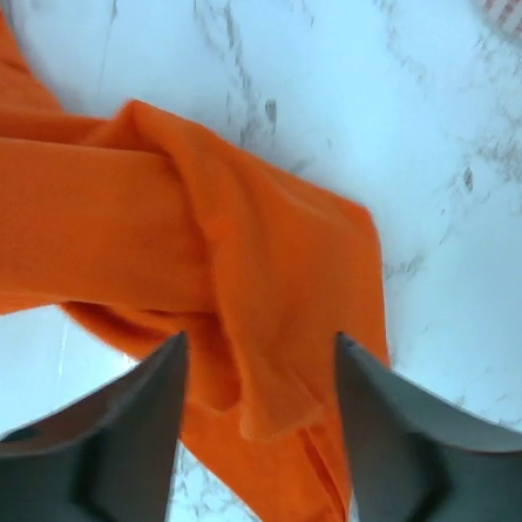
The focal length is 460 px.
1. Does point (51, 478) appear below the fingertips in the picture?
yes
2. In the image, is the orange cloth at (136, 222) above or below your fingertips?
above
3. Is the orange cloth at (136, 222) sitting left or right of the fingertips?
left
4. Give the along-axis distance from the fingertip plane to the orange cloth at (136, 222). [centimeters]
9.9
